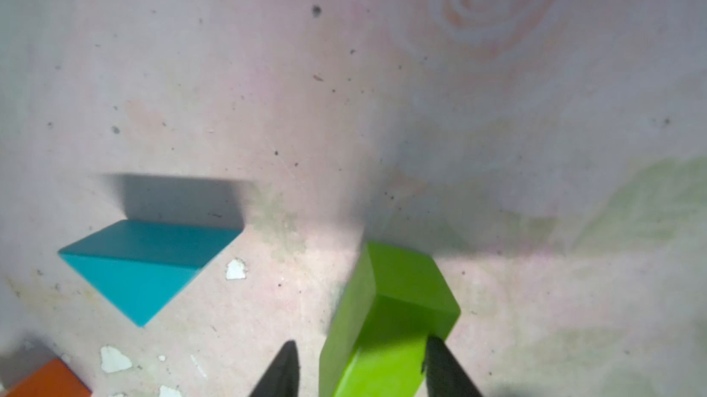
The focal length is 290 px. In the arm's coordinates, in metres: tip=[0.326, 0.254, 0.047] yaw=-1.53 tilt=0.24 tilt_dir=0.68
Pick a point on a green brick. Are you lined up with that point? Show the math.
Green brick: at (399, 304)
Going straight down, the gripper lands at: (355, 348)
Error right in the image ≈ 0.013 m
Error up in the image ≈ 0.018 m
Image right, in the arm's axes = (cos(yaw), sin(yaw)) = (cos(-1.53), sin(-1.53)) = (0.041, -0.999)
Image up, in the arm's axes = (-sin(yaw), cos(yaw)) = (0.999, 0.041)
Move = error right · image right + error up · image up = 0.013 · (0.041, -0.999) + 0.018 · (0.999, 0.041) = (0.019, -0.012) m
New position = tip + move = (0.326, 0.254) + (0.019, -0.012) = (0.345, 0.242) m
Length of the move = √(0.019² + (-0.012)²) = 0.022 m
Lined up (within 0.02 m)? 0.022 ≥ 0.02, so no
